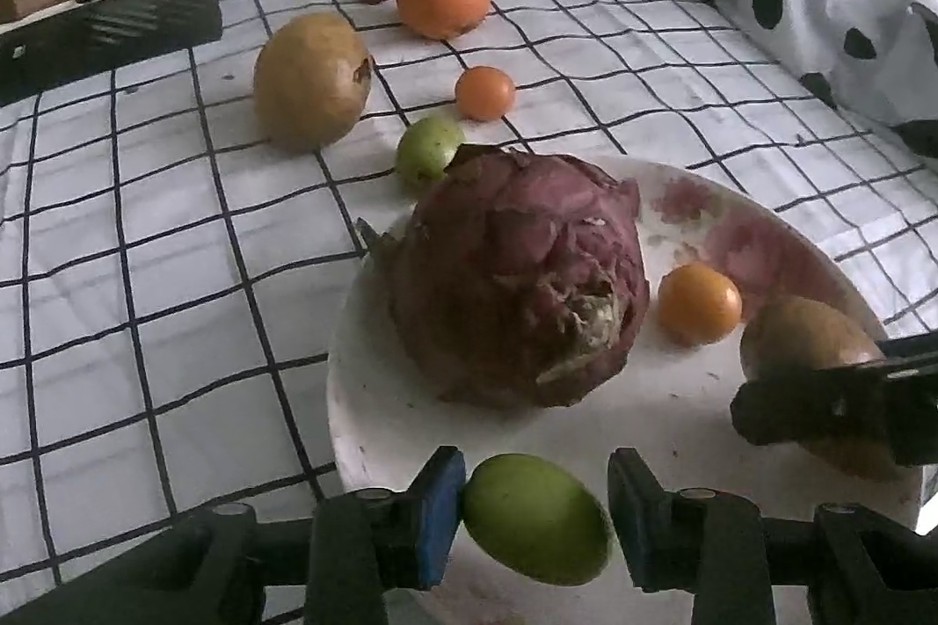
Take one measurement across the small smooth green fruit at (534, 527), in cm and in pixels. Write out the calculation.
Physical size ≈ 2.3 cm
Edges: (509, 569), (567, 472)
Size in the image = √((567 − 509)² + (569 − 472)²) = 113 px
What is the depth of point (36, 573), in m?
0.146
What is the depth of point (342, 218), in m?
0.255
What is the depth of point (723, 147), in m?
0.330
